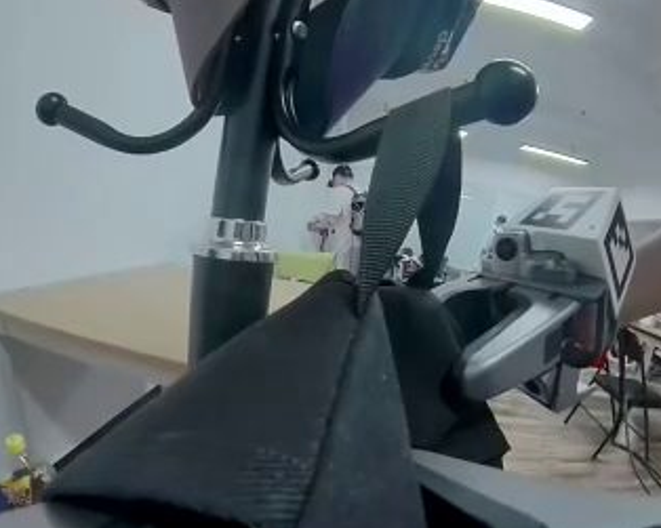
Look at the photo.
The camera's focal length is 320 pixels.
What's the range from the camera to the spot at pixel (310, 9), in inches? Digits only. 6.1
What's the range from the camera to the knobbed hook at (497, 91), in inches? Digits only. 3.7
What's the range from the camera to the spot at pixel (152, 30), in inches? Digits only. 45.0
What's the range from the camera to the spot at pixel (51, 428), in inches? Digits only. 32.5
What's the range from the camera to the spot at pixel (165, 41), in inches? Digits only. 49.4
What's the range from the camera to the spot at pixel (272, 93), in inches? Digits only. 6.2
